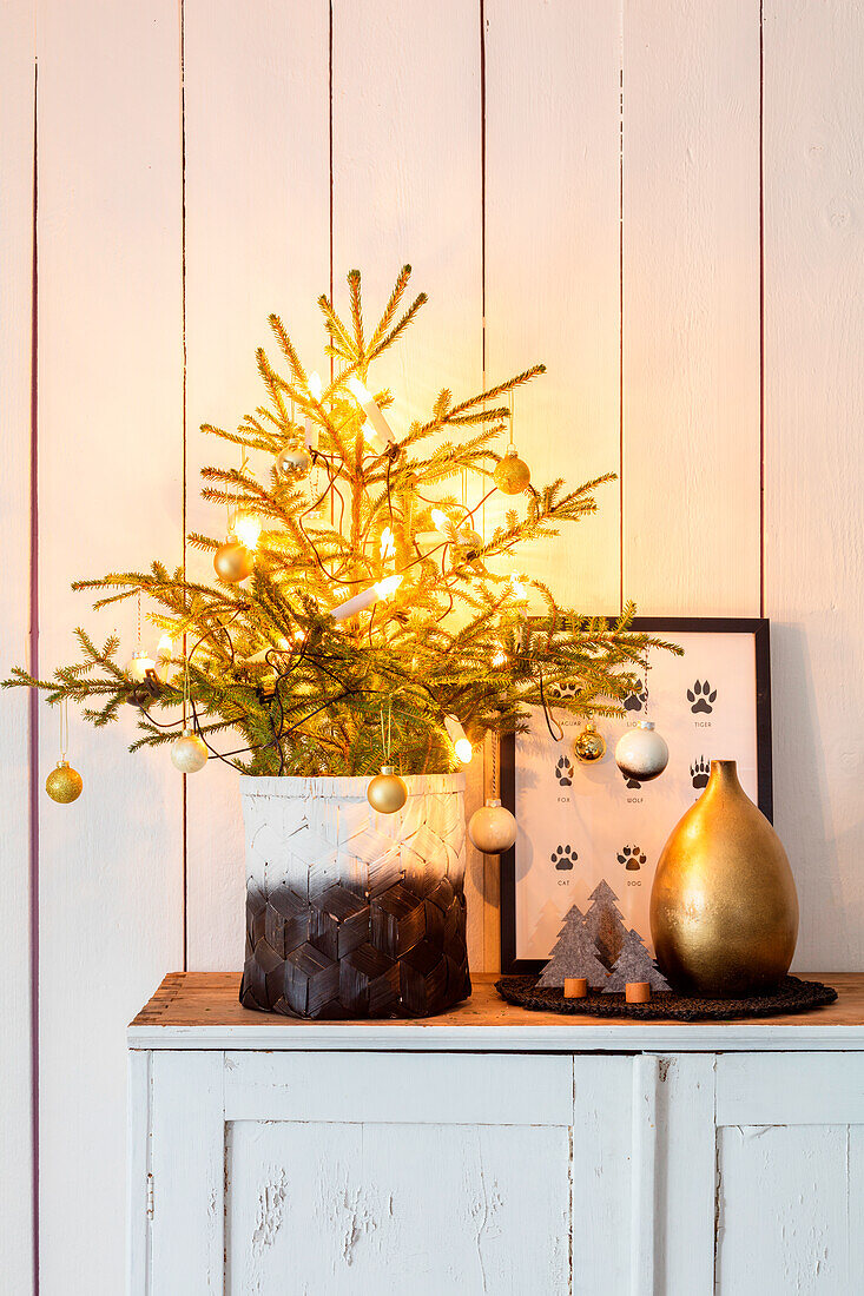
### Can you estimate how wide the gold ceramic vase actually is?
About 0.16m.

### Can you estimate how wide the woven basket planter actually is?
About 0.25m.

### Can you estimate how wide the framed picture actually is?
About 0.32m.

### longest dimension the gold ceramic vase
About 0.26m.

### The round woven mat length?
About 0.36m.

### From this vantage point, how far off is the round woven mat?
About 1.83m.

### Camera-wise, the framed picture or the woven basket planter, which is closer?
The woven basket planter.

